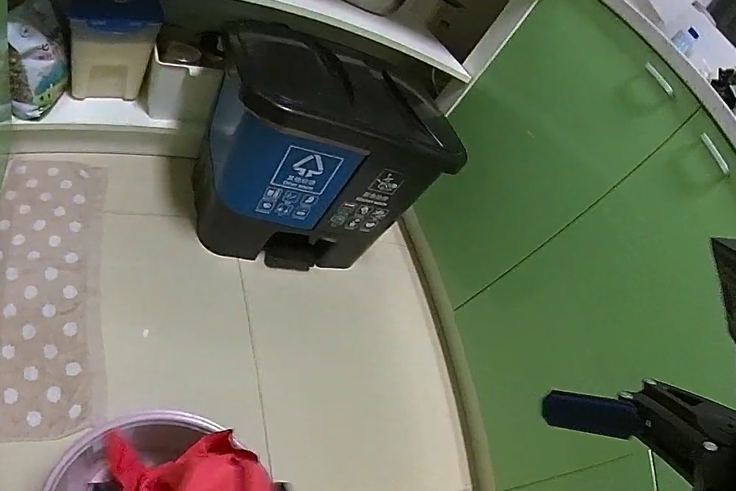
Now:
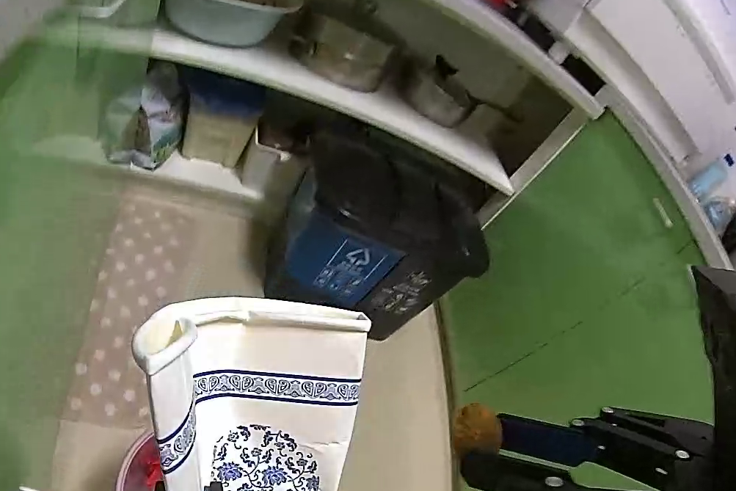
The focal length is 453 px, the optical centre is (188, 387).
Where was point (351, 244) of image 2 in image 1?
[296, 151]
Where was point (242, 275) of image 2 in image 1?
[168, 220]
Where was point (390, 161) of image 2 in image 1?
[324, 52]
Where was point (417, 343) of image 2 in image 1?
[389, 266]
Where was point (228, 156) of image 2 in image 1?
[128, 86]
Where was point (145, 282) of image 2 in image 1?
[51, 251]
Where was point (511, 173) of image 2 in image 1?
[462, 60]
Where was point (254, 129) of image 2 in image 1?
[153, 47]
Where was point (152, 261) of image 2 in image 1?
[55, 226]
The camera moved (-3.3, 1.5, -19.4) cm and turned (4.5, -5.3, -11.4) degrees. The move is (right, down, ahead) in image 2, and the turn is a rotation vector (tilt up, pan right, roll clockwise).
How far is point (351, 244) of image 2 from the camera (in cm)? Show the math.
Match in image 1: (296, 151)
Lens distortion: too large to triangulate
Depth ≈ 76.6 cm
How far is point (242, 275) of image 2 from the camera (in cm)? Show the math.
Match in image 1: (168, 220)
Lens distortion: too large to triangulate
Depth ≈ 105.8 cm
